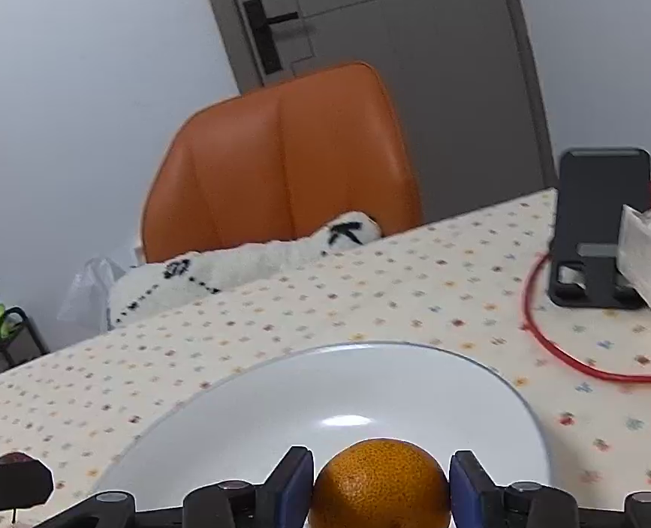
From the look of it, the surface at x=143, y=67 is 1.59 metres from the camera.
From the look of it, the surface at x=410, y=474 is 0.12 metres from the camera.
From the look of it, the surface at x=199, y=72 is 1.61 metres from the camera.
From the look of it, the surface at x=553, y=292 is 0.32 metres from the camera.
From the look of it, the surface at x=254, y=25 is 1.55 metres from the camera.
From the look of it, the surface at x=416, y=16 is 1.56 metres from the camera.
